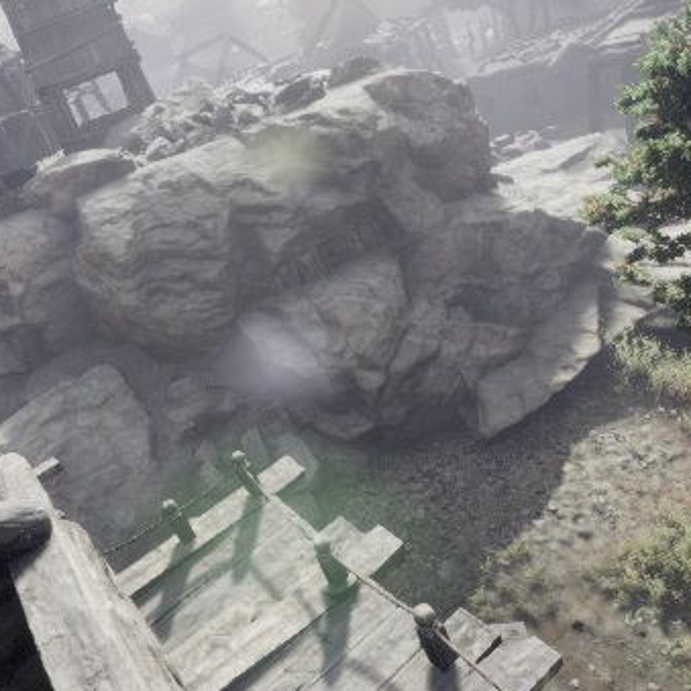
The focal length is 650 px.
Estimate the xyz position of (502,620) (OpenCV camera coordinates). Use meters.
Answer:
(2.17, 3.81, 10.34)

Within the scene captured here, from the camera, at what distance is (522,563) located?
1106cm

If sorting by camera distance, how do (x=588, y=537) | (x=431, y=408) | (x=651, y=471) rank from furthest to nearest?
(x=431, y=408)
(x=651, y=471)
(x=588, y=537)

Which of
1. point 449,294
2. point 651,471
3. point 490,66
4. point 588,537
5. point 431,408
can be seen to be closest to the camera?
point 588,537

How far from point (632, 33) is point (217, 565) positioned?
71.9 feet

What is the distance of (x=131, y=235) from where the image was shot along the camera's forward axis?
1403cm

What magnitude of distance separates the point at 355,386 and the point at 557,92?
907 inches

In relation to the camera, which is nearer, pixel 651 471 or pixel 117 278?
pixel 651 471

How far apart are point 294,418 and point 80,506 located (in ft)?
14.5

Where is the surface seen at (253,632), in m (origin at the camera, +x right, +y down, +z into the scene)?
(-1.06, 3.10, 7.72)

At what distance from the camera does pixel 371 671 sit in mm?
7081

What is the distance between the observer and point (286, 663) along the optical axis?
7.39m

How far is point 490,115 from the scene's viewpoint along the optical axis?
107 ft

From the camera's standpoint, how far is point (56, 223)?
15.6 metres

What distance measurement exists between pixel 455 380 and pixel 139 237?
24.7 ft

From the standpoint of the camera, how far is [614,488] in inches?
468

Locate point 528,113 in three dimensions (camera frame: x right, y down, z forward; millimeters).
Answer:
(8841, -11433, 31355)

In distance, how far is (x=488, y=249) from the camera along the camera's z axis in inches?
601

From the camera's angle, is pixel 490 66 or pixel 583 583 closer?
pixel 583 583

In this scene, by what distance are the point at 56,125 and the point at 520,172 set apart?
16200mm

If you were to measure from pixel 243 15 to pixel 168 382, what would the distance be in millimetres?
71385

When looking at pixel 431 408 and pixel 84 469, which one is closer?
pixel 84 469

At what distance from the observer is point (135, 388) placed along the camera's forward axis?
49.1 feet
